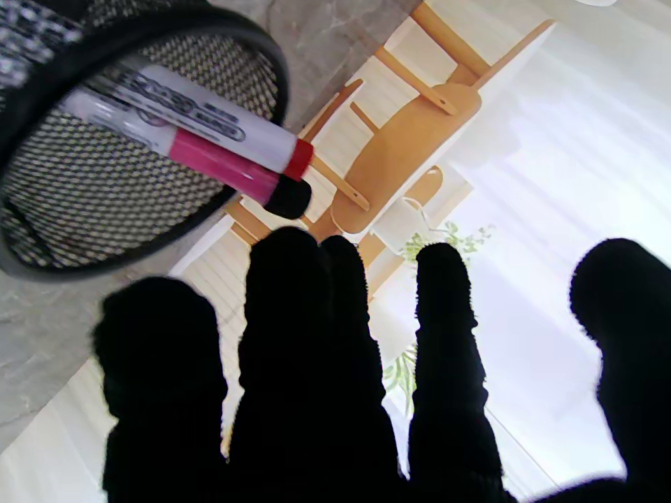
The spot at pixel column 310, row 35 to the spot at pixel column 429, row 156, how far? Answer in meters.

Best guess: 0.140 m.

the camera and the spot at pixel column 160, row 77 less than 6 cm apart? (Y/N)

N

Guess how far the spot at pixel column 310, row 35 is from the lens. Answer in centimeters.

Its depth is about 28.2 cm.

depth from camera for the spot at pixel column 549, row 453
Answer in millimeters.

284 mm, roughly.

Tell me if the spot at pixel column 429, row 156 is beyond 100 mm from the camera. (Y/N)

Y

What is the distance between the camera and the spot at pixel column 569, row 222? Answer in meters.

That's 0.297 m.

